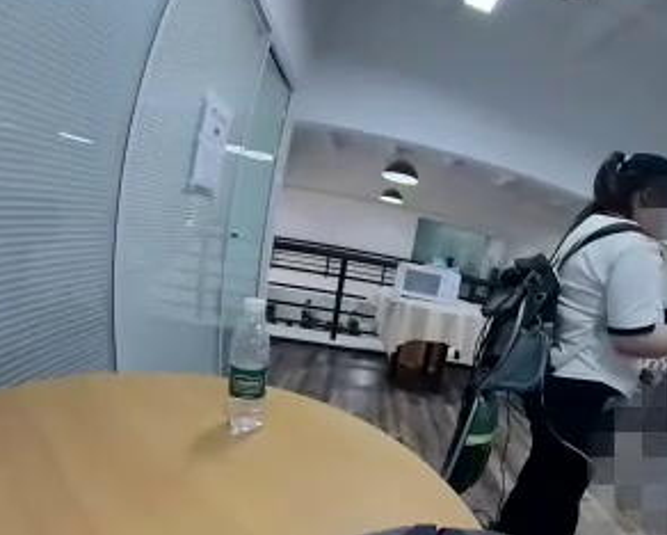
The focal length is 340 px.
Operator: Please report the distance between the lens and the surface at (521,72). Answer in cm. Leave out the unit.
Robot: 306.0
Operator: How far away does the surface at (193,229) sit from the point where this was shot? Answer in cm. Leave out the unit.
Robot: 187.1
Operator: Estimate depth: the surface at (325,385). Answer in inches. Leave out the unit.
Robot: 101.4
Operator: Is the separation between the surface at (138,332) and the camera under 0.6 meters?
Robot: no
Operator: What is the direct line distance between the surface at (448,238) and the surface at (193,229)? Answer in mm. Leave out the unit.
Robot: 3623
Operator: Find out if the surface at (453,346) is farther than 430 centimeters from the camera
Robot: no
